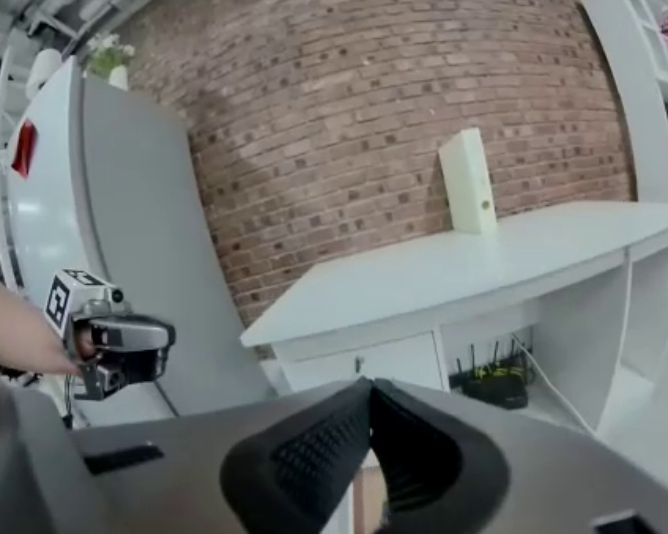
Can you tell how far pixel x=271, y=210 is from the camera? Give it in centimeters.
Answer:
95.0 cm
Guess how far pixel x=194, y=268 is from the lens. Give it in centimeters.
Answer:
80.1 cm
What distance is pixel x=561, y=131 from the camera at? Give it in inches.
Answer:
26.6 in
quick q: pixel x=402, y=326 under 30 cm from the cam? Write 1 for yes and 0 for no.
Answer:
0
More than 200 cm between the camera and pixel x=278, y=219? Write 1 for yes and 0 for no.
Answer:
0
